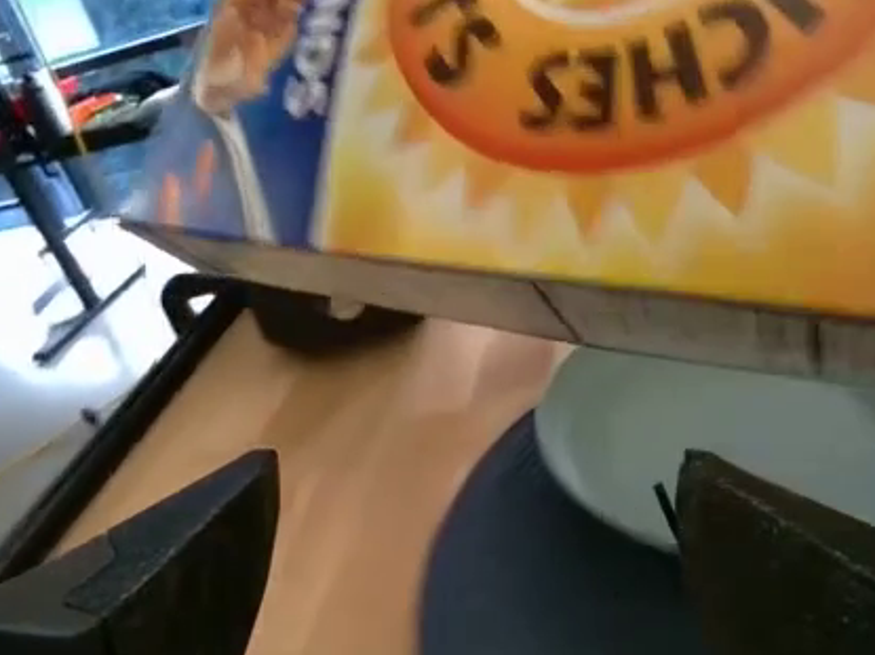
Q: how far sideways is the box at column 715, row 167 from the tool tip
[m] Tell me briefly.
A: Just about 0.055 meters right.
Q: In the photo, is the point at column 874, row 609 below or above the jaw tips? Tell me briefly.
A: In the photo, the point at column 874, row 609 is below the jaw tips.
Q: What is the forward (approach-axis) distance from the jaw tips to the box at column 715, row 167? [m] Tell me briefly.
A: Around 0.052 meters to go.
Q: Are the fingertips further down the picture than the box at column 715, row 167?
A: Yes.
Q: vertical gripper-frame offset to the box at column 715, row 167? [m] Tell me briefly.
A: A correction of 0.044 meters up.
